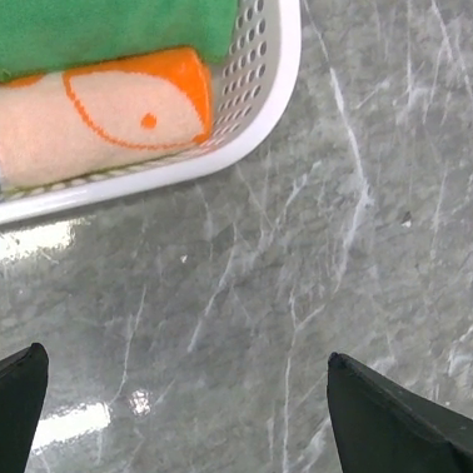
the towel at (58, 125) lateral position vs fingertips (centimetres): left: 7.5
the towel at (58, 125) forward distance from tips along the gripper's axis (centimetres): 15.8
